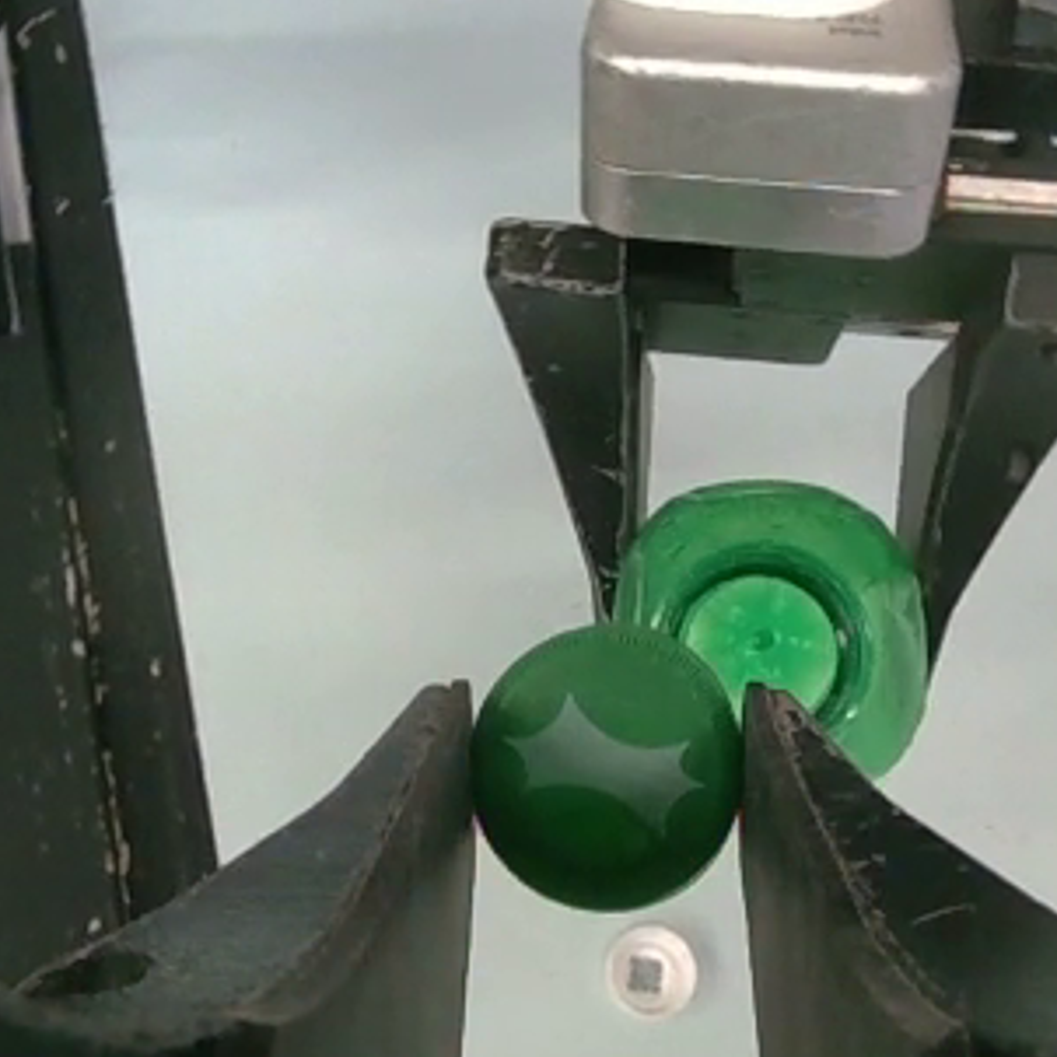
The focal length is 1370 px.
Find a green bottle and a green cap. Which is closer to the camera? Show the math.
Green bottle: pixel (782, 582), depth ≈ 22.4 cm
Green cap: pixel (610, 757), depth ≈ 13.7 cm
Depths: 13.7 < 22.4
Closer to the camera: green cap
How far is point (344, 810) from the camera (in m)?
0.105
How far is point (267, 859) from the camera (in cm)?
9.6
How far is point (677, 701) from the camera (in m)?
0.141
